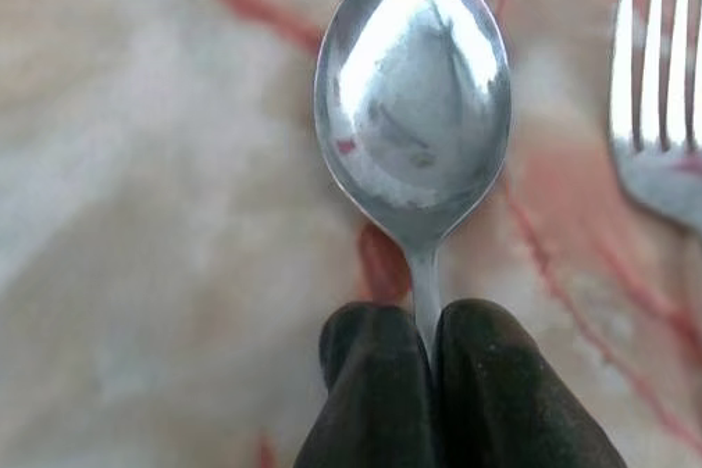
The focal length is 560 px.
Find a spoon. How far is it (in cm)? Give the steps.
Pixel: (413, 92)
Opposite edges: (331, 174), (496, 174)
Size in the image = 496 - 331 = 165 px
True size ≈ 3.3 cm
Distance = focal length · true size / size in the image = 560 · 3.3 / 165 = 11.2 cm
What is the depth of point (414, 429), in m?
0.06
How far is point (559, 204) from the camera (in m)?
0.12
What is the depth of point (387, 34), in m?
0.11
